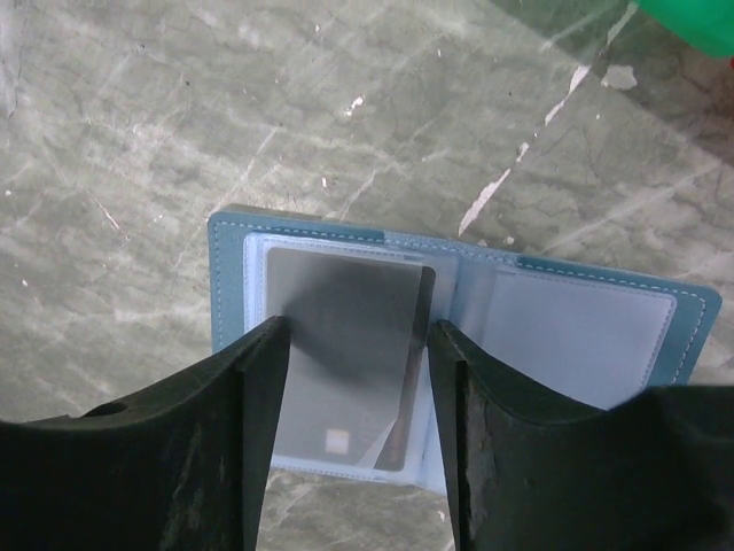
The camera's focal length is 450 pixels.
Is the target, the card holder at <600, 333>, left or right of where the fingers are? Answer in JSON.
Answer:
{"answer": "right"}
